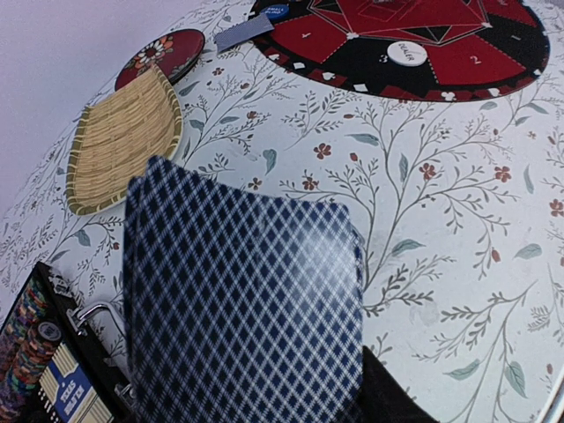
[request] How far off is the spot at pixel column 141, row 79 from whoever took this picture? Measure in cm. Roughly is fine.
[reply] The depth is 36 cm.
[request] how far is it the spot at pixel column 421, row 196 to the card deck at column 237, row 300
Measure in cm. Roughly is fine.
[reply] Around 21 cm.
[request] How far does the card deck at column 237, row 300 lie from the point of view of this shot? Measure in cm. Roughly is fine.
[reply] It's roughly 6 cm from the lens.
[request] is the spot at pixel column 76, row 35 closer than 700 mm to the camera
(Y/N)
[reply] Y.
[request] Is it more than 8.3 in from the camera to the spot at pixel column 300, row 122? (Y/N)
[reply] Y.
